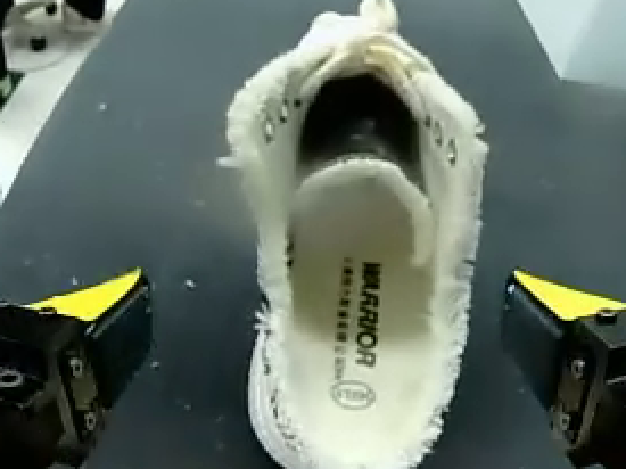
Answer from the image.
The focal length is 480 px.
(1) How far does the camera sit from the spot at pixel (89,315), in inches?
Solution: 3.5 inches
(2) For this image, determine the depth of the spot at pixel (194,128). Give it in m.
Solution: 0.283 metres
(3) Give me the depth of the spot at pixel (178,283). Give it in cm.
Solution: 22.8 centimetres
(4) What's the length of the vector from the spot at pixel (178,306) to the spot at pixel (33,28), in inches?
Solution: 65.4 inches
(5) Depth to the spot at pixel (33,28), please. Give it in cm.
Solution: 138.8 centimetres
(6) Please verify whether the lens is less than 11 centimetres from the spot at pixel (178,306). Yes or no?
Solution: no
